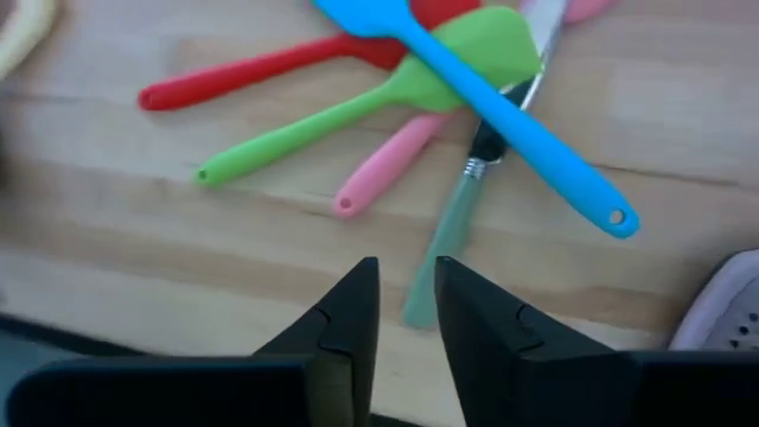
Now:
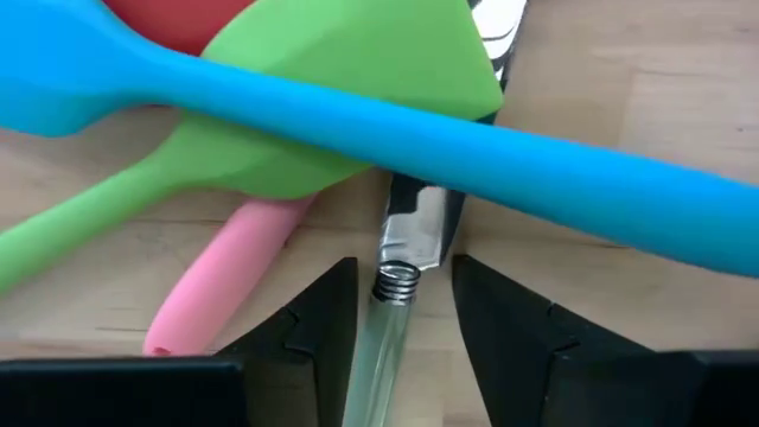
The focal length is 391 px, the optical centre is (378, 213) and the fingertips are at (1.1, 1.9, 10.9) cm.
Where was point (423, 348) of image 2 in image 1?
[487, 225]
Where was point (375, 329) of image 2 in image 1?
[461, 191]
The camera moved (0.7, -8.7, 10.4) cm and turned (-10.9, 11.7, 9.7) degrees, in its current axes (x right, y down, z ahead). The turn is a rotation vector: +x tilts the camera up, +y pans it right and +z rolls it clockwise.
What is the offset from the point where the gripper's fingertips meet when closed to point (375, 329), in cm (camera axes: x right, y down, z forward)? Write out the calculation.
In image 1: (461, 191)
Lens distortion: small
Without the rotation = (461, 191) rotated by (10.9, -11.7, -9.7) degrees = (370, 109)
Disparity in y = 109 - 329 = -220 px
Pixels from centre = 109 - 213 = -104 px
Depth = (focal length * move down - pixels from centre * move ahead) / disparity = (391 * (-8.7) - (-104) * 10.4) / (-220) = (-3401.7 - (-1081.6)) / (-220) = -2320.1 / (-220) = 10.5 cm
Right of the camera = (x - centre x) * depth / focal length = (375 - 378) * 10.5 / 391 = -0.1 cm
Down from the camera = (y - centre y) * depth / focal length = (329 - 213) * 10.5 / 391 = 3.1 cm
Offset = (right, down, depth) - fingertips = (-0.1, 3.1, 10.5) - (1.1, 1.9, 10.9) = (-1.2, 1.2, -0.4) cm
Between the fingers? maybe
